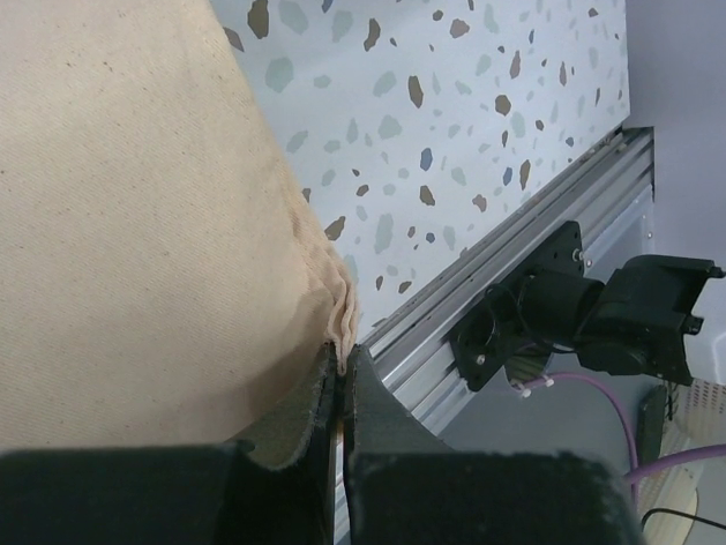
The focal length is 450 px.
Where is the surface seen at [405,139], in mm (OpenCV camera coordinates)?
(29, -89, 303)

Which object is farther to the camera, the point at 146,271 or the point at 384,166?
the point at 384,166

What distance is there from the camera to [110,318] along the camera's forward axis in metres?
0.16

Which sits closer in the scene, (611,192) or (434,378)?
(434,378)

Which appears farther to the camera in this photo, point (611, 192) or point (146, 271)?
point (611, 192)

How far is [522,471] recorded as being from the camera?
32 mm

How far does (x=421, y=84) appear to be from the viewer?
0.30 m

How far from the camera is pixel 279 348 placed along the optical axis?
0.550 ft

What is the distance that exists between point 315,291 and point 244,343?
0.111ft

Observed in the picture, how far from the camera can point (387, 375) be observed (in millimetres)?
331

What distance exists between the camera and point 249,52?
0.23 meters

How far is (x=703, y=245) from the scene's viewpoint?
0.56 meters

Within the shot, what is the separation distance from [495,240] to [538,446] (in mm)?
268

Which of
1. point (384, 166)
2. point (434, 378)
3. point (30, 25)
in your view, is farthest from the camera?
point (434, 378)

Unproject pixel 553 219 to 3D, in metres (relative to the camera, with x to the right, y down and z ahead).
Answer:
(0.187, -0.051, 0.437)

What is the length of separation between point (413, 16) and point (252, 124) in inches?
6.58

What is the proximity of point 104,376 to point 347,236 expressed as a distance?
164 mm

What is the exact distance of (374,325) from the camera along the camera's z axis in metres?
0.32

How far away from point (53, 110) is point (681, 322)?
0.35m

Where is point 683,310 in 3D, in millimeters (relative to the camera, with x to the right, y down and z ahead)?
(212, 25, 290)

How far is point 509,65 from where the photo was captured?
356 millimetres

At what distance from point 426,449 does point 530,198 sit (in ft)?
1.25

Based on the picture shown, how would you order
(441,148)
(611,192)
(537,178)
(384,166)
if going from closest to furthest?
(384,166) < (441,148) < (537,178) < (611,192)
